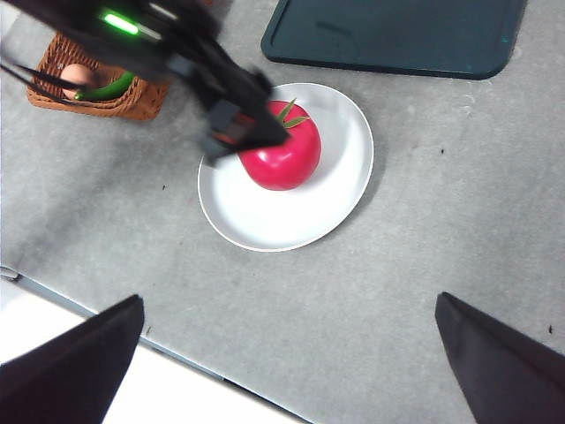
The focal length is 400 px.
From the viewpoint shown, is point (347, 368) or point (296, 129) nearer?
point (347, 368)

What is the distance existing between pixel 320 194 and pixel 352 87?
0.125 meters

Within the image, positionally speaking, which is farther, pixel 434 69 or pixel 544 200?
pixel 434 69

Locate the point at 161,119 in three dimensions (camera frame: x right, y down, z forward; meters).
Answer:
(-0.160, -0.114, 0.499)

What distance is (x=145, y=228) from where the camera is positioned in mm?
446

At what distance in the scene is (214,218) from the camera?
40.4 centimetres

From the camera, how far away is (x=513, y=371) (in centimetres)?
8.6

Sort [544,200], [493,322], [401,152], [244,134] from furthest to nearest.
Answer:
1. [401,152]
2. [544,200]
3. [244,134]
4. [493,322]

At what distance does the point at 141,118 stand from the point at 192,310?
0.253m

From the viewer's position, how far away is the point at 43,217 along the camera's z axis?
507 millimetres

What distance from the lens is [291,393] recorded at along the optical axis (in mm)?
331

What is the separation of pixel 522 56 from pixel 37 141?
60.7 cm

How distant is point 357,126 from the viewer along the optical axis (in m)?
0.388

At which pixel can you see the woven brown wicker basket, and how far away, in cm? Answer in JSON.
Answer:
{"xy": [133, 99], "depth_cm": 43.8}

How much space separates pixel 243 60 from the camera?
1.594ft

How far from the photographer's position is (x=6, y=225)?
0.526m

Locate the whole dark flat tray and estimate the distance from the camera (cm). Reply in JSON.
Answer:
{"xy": [397, 36], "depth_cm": 41.5}

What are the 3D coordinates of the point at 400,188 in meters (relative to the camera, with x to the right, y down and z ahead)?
(0.100, -0.020, 0.361)

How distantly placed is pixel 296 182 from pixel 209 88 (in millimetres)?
130
